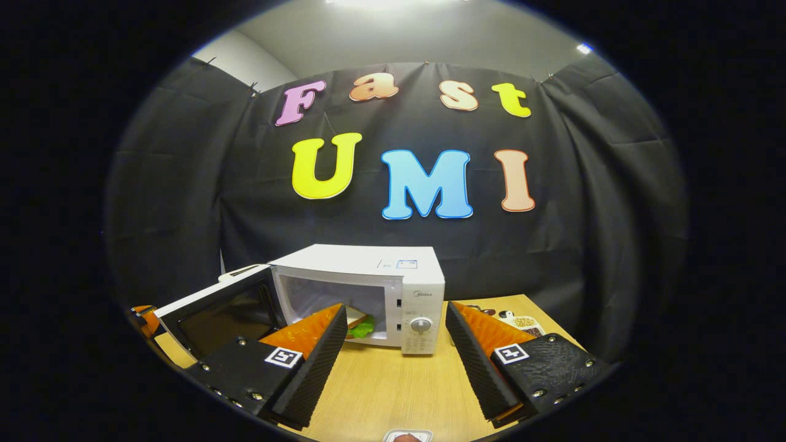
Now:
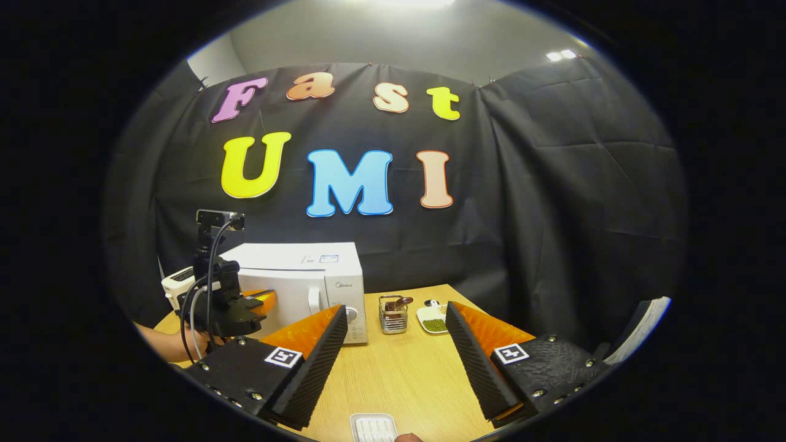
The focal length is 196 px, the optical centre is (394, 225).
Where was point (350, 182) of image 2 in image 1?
[427, 183]
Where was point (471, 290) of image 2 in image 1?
[546, 301]
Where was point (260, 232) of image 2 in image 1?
[333, 234]
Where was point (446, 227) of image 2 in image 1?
[527, 232]
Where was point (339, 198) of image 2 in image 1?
[417, 200]
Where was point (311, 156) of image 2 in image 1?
[384, 156]
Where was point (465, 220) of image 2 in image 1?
[547, 225]
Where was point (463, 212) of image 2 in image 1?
[545, 217]
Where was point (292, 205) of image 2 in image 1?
[367, 207]
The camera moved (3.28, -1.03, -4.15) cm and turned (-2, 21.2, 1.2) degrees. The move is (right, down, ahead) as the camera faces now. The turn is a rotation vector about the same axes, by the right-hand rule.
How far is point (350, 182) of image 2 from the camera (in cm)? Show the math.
Match in image 1: (427, 183)
Lens distortion: small
Without the rotation = (427, 183) rotated by (2, -21.2, -1.2) degrees = (353, 175)
Disparity in y = 175 - 182 = -7 px, too small to triangulate
Depth by eye ≈ 74.3 cm
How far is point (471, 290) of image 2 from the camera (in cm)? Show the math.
Match in image 1: (546, 301)
Lens distortion: too large to triangulate
Depth by eye ≈ 85.0 cm
